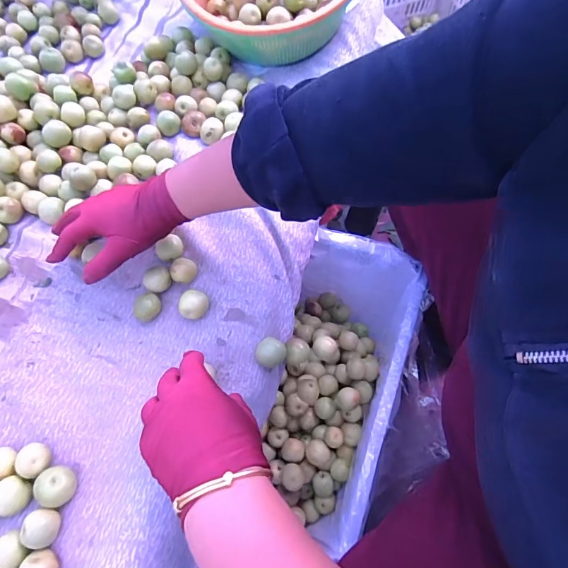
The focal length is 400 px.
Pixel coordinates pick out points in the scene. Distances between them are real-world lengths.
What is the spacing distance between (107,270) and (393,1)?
3.501ft

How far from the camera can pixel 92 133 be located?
1.720ft

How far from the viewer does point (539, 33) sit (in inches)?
7.87

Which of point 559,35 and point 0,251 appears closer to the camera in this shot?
point 559,35

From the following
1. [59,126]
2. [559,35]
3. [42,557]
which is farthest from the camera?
[59,126]

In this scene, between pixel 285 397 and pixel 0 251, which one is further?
pixel 285 397

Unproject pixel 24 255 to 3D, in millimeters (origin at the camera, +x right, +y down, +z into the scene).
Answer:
(-312, -34, 487)

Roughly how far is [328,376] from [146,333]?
27.3cm

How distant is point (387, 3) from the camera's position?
1.050 metres

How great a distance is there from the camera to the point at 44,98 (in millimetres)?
531

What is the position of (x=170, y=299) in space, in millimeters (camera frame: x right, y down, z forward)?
(-127, 17, 453)

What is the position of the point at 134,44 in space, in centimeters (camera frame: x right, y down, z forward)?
(-23.7, -38.1, 64.3)

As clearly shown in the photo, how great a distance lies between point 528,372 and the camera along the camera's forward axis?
225 mm

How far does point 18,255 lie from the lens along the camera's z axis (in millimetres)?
489

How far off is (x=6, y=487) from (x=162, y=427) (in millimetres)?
184

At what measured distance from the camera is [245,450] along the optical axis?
26.9 cm

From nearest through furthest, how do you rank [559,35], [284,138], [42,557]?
[559,35], [284,138], [42,557]

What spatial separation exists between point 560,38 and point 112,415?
437 millimetres

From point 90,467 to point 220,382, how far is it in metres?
0.141

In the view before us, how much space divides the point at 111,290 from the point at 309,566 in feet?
1.158

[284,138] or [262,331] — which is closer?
[284,138]

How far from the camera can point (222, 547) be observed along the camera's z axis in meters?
0.225

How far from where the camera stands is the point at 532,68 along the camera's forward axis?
20.8 centimetres
